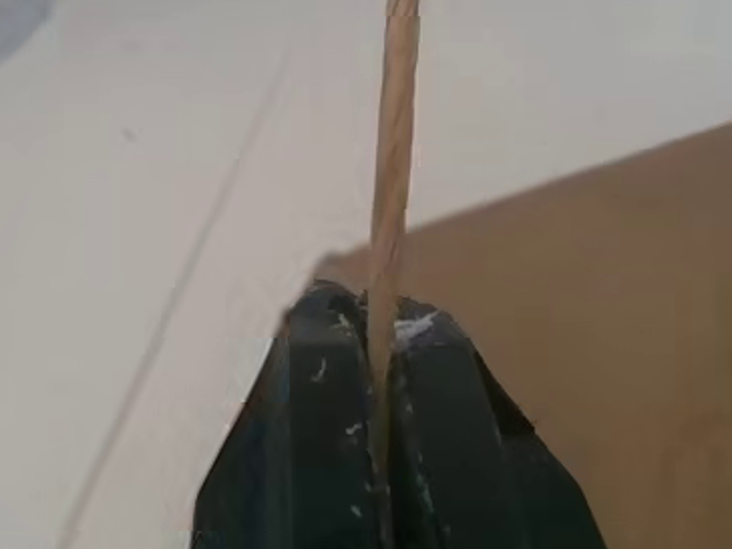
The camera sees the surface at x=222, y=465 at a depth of 6.9 cm.
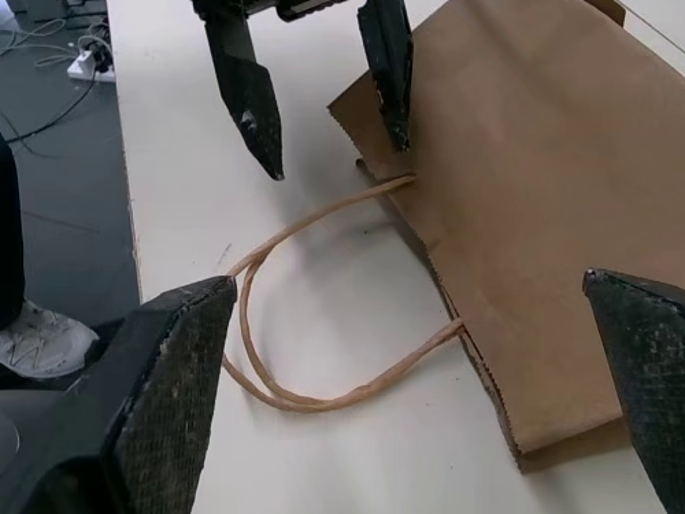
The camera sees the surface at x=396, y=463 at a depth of 20.5 cm.
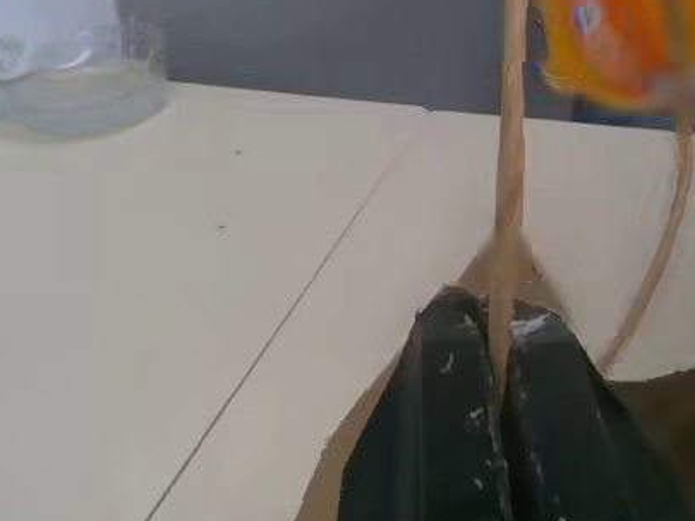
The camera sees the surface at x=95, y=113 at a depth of 61.9 cm.
